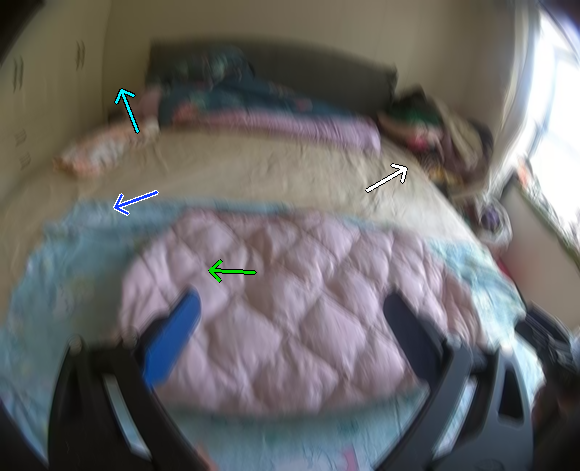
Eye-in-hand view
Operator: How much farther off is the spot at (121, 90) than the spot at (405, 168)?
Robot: 41.9 cm
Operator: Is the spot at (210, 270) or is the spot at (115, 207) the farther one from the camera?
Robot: the spot at (115, 207)
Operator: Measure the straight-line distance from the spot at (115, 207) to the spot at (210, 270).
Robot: 37.3 cm
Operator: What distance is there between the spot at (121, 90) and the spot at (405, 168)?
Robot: 260.7 cm
